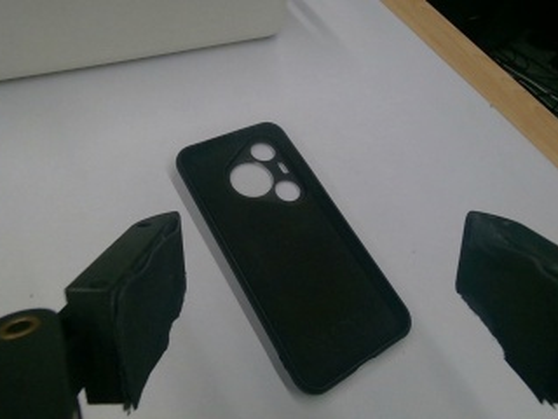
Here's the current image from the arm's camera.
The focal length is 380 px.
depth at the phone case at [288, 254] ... 23 cm
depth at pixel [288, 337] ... 20 cm
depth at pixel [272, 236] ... 23 cm
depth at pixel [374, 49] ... 36 cm
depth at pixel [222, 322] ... 20 cm
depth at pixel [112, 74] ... 28 cm
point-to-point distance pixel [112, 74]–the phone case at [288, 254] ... 19 cm
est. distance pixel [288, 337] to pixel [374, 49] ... 28 cm
